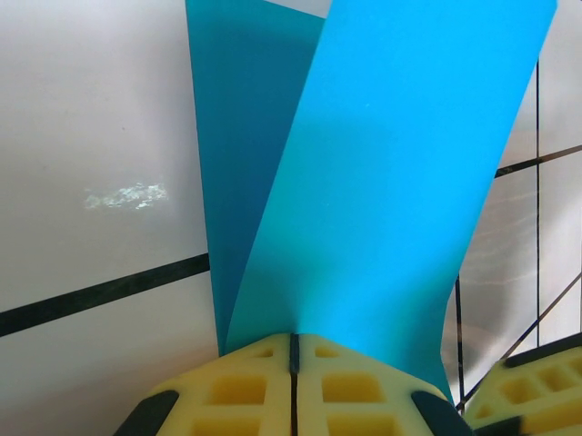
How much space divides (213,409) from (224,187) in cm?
4.5

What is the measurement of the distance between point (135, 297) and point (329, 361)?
4.2cm

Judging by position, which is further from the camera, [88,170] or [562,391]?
[562,391]

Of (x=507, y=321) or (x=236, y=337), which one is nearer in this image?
(x=236, y=337)

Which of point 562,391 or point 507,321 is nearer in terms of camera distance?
point 562,391

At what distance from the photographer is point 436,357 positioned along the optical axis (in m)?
0.142

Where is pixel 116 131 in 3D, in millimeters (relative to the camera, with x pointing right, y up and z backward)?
(-32, 17, -67)

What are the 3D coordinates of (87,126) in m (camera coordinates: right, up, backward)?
(-0.036, 0.017, -0.064)

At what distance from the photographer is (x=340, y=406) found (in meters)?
0.060

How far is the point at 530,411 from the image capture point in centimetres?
10.9

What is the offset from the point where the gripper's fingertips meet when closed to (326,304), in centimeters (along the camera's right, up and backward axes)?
(0.9, 1.1, -0.4)

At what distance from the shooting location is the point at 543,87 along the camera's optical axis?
204mm

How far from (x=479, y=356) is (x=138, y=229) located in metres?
0.172

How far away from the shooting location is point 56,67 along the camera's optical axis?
0.060 metres

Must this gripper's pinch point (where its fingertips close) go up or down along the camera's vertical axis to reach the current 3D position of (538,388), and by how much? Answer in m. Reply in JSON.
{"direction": "down", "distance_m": 0.021}

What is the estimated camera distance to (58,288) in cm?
6.2

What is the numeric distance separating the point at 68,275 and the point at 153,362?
0.082 feet

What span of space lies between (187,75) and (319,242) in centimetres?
4.9

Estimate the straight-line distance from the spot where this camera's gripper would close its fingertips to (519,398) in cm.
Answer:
8.6

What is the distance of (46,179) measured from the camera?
2.37 inches

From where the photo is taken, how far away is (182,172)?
75mm

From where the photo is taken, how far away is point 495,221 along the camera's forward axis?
174mm

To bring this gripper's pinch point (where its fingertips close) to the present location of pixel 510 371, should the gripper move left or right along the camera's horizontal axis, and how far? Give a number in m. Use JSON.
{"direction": "right", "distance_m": 0.077}

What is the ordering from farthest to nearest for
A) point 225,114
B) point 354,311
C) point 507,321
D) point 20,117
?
point 507,321 → point 354,311 → point 225,114 → point 20,117

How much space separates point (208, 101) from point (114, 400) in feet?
0.208

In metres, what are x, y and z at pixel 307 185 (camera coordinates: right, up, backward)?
(0.004, 0.008, -0.086)

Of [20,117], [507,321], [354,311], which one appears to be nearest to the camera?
[20,117]
